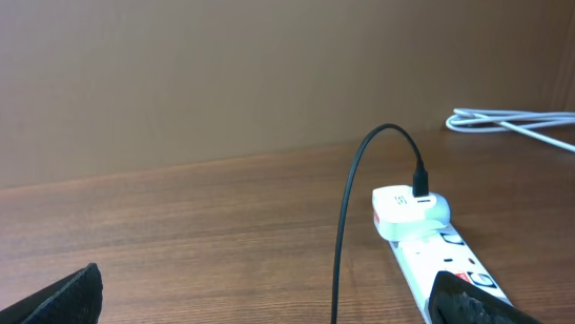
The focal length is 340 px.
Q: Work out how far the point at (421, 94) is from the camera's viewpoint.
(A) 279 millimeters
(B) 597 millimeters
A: B
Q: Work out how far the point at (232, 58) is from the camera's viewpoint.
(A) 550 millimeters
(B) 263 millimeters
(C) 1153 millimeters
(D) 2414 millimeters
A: A
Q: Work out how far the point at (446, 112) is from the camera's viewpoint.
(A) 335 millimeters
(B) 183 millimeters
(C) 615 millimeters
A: C
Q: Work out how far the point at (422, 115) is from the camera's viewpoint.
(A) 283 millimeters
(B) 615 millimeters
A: B
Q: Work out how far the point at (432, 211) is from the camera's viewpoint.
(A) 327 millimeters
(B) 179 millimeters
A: A
